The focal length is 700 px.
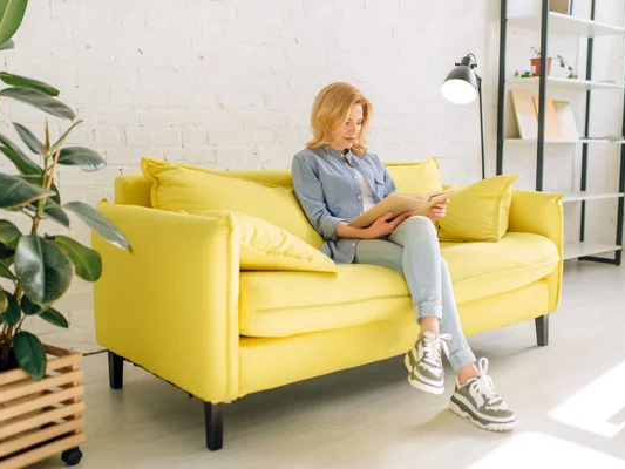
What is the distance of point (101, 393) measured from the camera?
2.31 meters

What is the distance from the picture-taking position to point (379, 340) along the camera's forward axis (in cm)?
215

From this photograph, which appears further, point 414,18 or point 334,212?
point 414,18

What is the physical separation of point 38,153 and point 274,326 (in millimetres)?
726

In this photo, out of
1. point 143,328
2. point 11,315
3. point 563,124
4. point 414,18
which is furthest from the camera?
point 563,124

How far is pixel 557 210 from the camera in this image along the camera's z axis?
109 inches

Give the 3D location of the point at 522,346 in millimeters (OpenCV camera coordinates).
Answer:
(846, 451, 2805)

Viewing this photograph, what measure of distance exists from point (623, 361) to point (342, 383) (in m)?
1.08

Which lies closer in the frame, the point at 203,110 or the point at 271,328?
the point at 271,328

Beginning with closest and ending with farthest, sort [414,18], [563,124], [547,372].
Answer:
[547,372], [414,18], [563,124]

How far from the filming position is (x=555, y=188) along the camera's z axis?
185 inches

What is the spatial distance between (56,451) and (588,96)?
422cm

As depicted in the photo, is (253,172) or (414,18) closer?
(253,172)

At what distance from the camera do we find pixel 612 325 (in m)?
3.11

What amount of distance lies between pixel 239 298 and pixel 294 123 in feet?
5.19

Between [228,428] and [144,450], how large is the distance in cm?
25

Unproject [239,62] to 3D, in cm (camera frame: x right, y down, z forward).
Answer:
(-31, -74, 301)

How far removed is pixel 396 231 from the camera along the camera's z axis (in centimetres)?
227

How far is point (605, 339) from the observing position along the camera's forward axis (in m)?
2.89

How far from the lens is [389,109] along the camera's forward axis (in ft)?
11.9

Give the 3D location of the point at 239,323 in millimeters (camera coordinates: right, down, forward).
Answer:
(-188, 230, 1821)

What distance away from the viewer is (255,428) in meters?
2.03

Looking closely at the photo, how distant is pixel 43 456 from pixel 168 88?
5.15ft
